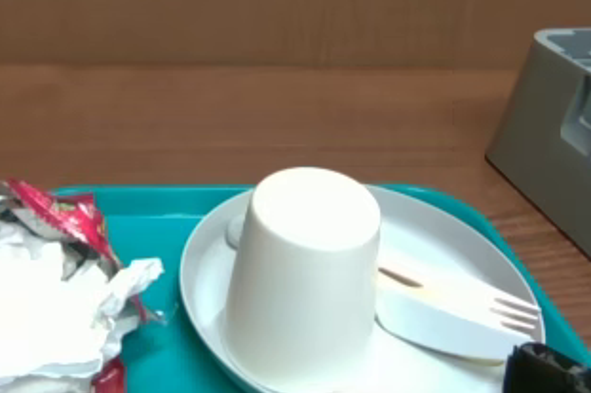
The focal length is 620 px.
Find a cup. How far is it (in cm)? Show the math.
Location: (301, 287)
Opposite edges: (234, 268), (374, 295)
Size in pixels = √((374 − 234)² + (295 − 268)²) = 143 px
Real size ≈ 6.2 cm
Depth = focal length × real size / size in pixels = 620 × 6.2 / 143 = 26.9 cm
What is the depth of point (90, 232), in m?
0.27
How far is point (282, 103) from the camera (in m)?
0.56
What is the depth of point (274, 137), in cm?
50.0
